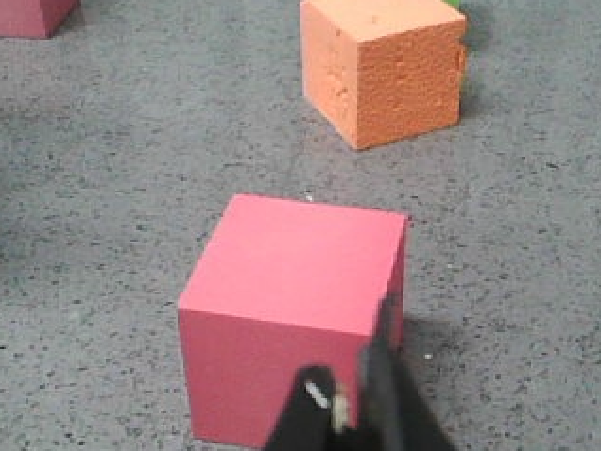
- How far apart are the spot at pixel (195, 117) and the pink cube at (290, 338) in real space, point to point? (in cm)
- Around 23.3 cm.
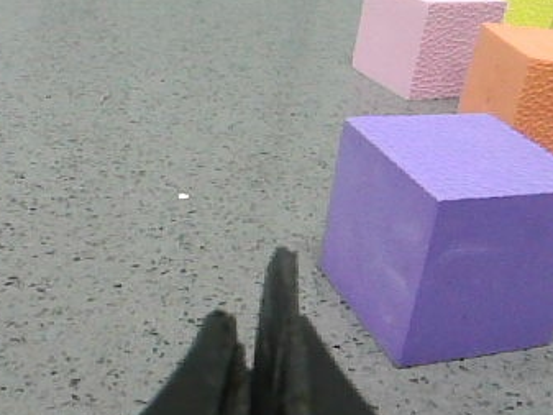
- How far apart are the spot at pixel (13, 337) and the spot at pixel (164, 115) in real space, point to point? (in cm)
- Around 19.0 cm.
